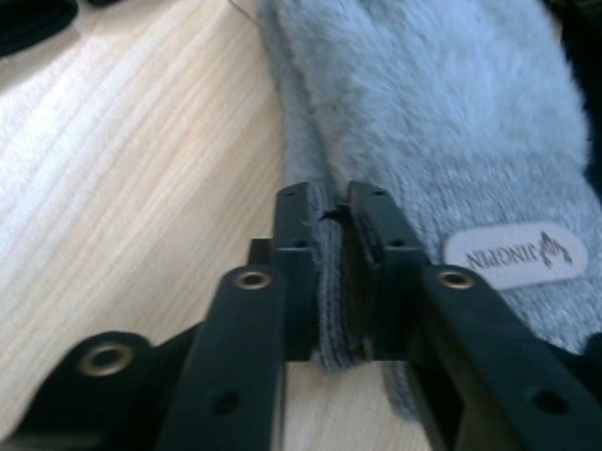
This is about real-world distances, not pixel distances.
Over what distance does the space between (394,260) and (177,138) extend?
104mm

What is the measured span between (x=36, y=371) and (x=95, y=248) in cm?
3.7

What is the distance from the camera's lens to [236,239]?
5.85 inches

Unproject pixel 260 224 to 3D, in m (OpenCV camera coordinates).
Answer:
(-0.015, 0.000, 0.155)

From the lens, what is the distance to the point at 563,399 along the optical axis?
48 mm

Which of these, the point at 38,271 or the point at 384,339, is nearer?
the point at 384,339

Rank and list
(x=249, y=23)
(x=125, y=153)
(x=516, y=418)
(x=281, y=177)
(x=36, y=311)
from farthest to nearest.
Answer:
(x=249, y=23), (x=281, y=177), (x=125, y=153), (x=36, y=311), (x=516, y=418)

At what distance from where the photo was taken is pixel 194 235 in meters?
0.143

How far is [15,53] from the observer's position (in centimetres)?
13.4

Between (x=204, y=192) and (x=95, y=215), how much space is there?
0.037m

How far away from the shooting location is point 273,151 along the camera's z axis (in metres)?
0.168

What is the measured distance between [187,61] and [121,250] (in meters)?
0.083

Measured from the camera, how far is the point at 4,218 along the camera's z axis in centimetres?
12.0

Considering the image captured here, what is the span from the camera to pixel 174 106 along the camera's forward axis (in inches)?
6.12

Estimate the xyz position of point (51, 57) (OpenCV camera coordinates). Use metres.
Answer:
(-0.087, -0.059, 0.142)

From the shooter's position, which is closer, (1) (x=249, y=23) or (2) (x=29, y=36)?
(2) (x=29, y=36)

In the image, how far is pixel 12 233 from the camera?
0.392ft
